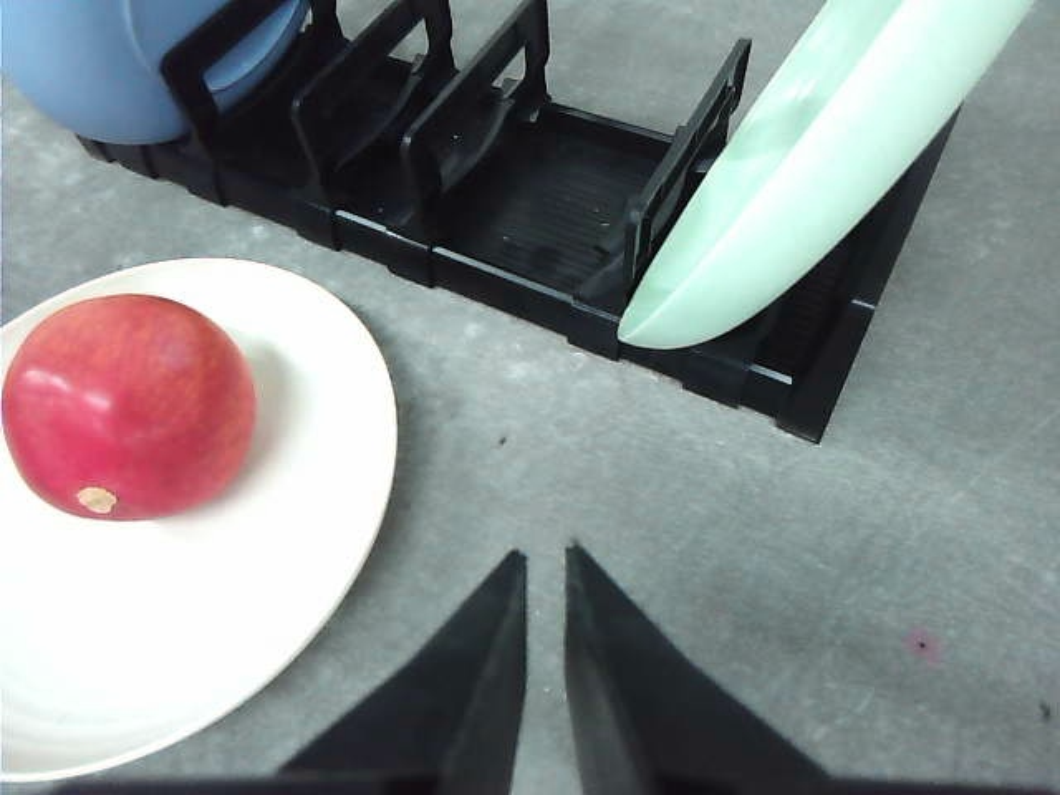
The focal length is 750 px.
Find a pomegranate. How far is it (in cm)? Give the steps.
Position in the image: (130, 404)
Opposite edges: (129, 295), (129, 519)
Size in pixels = 519 − 295 = 224 px
Real size ≈ 7.2 cm
Depth = focal length × real size / size in pixels = 750 × 7.2 / 224 = 24.1 cm
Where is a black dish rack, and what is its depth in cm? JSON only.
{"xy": [505, 197], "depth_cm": 35.7}
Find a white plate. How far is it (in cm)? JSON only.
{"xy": [141, 628], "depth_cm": 26.4}
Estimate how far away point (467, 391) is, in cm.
30.6
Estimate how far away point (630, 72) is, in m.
0.405
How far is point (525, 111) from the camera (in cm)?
36.3
